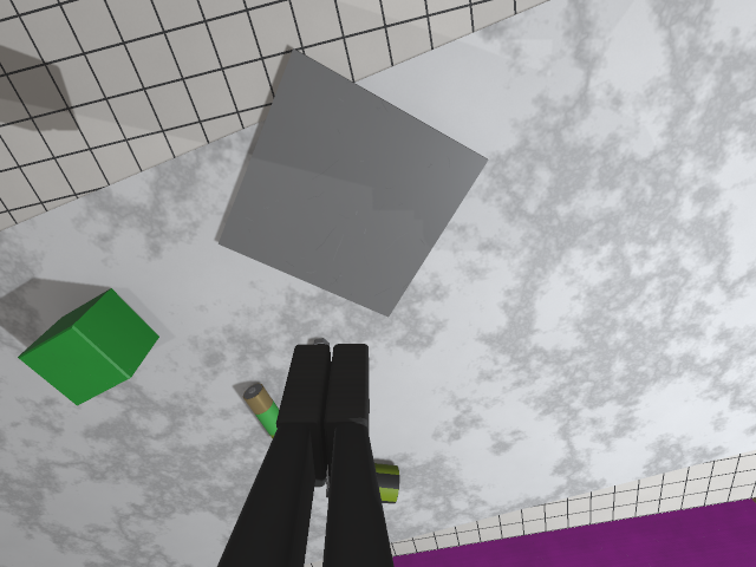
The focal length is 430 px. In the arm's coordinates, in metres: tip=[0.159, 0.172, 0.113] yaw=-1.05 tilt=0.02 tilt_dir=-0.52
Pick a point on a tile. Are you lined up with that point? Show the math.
Tile: pixel (346, 188)
Where the gripper would land: (348, 204)
Gap right in the picture ≈ -0.001 m
Gap up in the picture ≈ 0.009 m
Picture right, in the arm's axes = (cos(yaw), sin(yaw)) = (cos(-1.05), sin(-1.05)) = (0.498, -0.867)
Picture up, in the arm's axes = (-sin(yaw), cos(yaw)) = (0.867, 0.498)
Move = gap right × picture right + gap up × picture up = -0.001 × (0.498, -0.867) + 0.009 × (0.867, 0.498) = (0.007, 0.005) m
New position = tip + move = (0.159, 0.172) + (0.007, 0.005) = (0.166, 0.177) m
Distance to move = √(0.007² + 0.005²) = 0.009 m
Lined up (within 0.02 m)? 0.009 < 0.02, so yes
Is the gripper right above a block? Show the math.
Block: pixel (91, 347)
Where the gripper would land: (348, 204)
Gap right in the picture ≈ -0.132 m
Gap up in the picture ≈ -0.063 m
Picture right, in the arm's axes = (cos(yaw), sin(yaw)) = (cos(-1.05), sin(-1.05)) = (0.498, -0.867)
Picture up, in the arm's axes = (-sin(yaw), cos(yaw)) = (0.867, 0.498)
Move = gap right × picture right + gap up × picture up = -0.132 × (0.498, -0.867) + (-0.063) × (0.867, 0.498) = (-0.120, 0.083) m
New position = tip + move = (0.159, 0.172) + (-0.120, 0.083) = (0.039, 0.255) m
Distance to move = √((-0.120)² + 0.083²) = 0.146 m
Lined up (within 0.02 m)? 0.146 ≥ 0.02, so no
